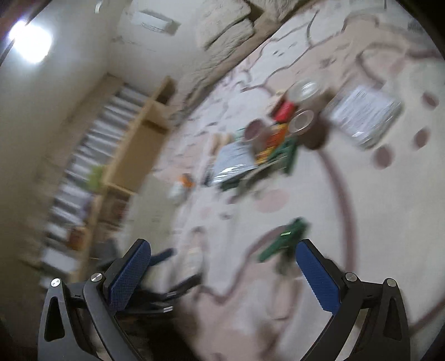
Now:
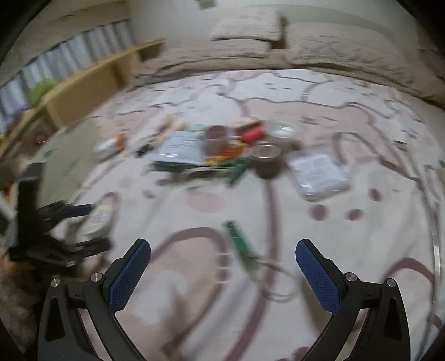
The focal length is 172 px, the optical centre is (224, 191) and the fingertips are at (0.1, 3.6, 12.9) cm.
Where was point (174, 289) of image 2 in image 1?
[262, 296]
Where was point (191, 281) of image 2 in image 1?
[273, 285]
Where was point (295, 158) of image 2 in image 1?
[333, 109]
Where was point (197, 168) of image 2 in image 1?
[251, 173]
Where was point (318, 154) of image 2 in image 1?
[353, 91]
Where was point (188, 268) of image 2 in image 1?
[270, 272]
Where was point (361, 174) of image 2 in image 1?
[404, 84]
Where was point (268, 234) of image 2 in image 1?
[338, 209]
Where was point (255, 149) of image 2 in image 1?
[290, 125]
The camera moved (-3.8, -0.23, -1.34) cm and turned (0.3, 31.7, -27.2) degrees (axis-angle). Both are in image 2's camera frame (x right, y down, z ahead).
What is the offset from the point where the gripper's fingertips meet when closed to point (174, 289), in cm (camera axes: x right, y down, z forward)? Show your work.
Match in image 1: (262, 296)
Lens distortion: too large to triangulate
Depth by eye ≈ 13.3 cm
Right of the camera ≈ -4.5 cm
Down from the camera ≈ 8.9 cm
Offset = (right, down, depth) − fingertips = (-4.5, 8.9, 13.3) − (0.1, 3.6, 12.9) = (-4.6, 5.3, 0.4) cm
Between the fingers? no
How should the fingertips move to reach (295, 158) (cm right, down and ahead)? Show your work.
Match in image 1: (333, 109)
Lens distortion: too large to triangulate
Depth by eye ≈ 21.0 cm
Right of the camera ≈ 9.4 cm
Down from the camera ≈ -4.3 cm
Offset = (right, down, depth) − fingertips = (9.4, -4.3, 21.0) − (0.1, 3.6, 12.9) = (9.3, -7.9, 8.1) cm
Between the fingers? no
